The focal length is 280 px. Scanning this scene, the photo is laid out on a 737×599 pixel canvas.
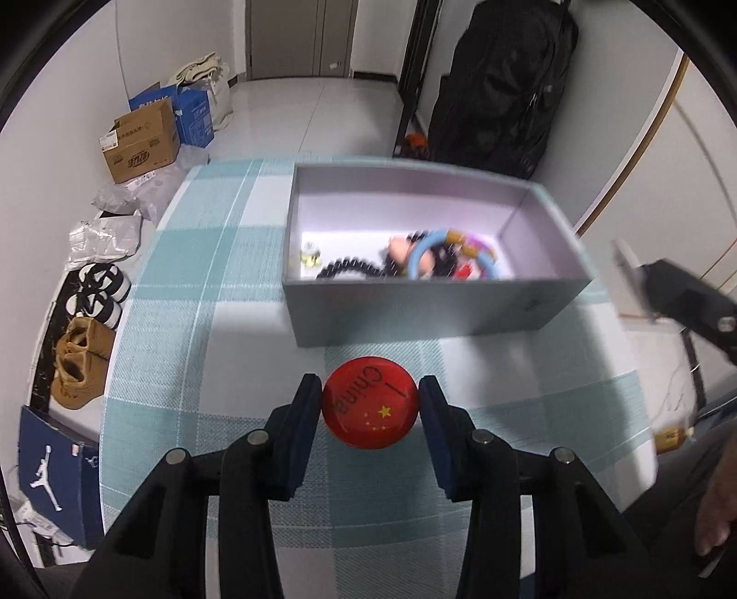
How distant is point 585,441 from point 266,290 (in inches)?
9.94

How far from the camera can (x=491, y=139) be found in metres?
0.371

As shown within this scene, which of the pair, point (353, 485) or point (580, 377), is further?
point (580, 377)

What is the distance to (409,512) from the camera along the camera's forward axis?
0.121 meters

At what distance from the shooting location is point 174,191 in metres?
0.724

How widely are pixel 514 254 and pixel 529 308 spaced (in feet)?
0.267

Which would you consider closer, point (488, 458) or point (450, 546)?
point (488, 458)

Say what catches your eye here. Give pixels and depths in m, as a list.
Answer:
- red badge [371,402]: 0.113 m
- grey box [415,309]: 0.139 m

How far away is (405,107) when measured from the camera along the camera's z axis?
0.798 m

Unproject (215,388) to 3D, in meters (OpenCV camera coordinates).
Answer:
(-0.087, 0.042, 0.141)

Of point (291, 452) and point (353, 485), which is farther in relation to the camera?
point (353, 485)

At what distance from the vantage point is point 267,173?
0.244 m

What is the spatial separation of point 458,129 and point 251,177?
1.214 ft

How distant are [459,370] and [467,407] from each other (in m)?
0.024

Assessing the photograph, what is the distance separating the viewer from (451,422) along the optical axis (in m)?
0.085

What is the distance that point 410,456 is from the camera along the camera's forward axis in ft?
0.451

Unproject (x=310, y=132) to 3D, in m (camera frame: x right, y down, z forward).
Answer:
(-0.270, -0.848, 1.106)

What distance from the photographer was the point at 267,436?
0.252 ft
